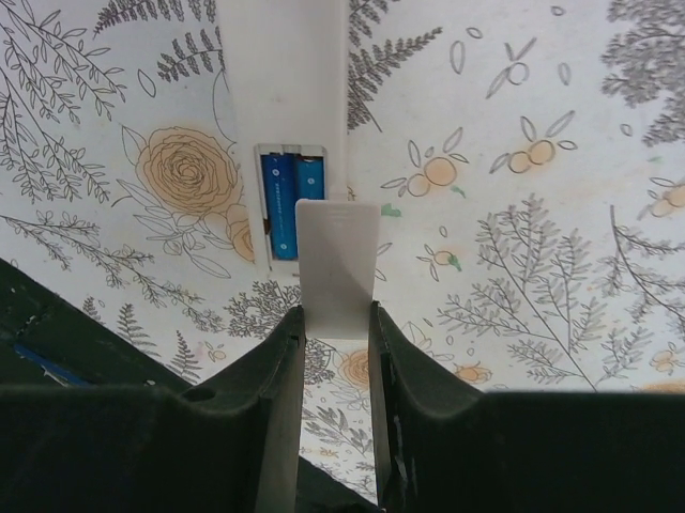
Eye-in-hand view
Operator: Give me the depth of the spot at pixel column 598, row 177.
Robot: around 0.158 meters
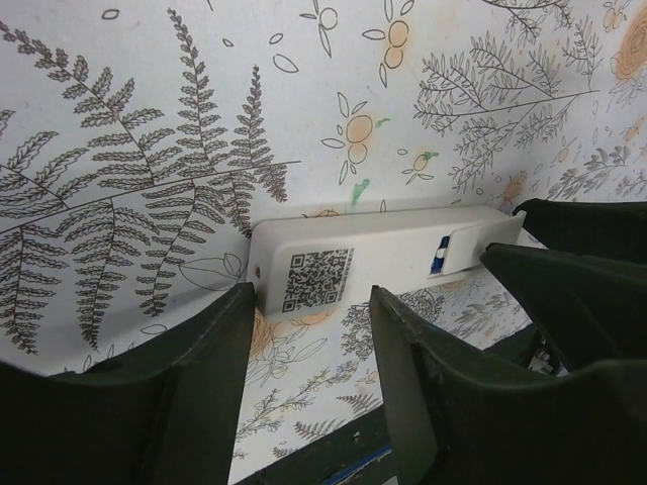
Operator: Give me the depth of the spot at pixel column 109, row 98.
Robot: around 0.107 meters
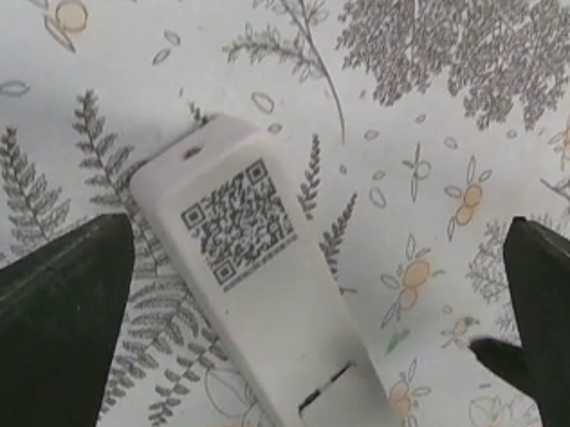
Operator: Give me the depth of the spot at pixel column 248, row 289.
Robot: around 0.195 meters
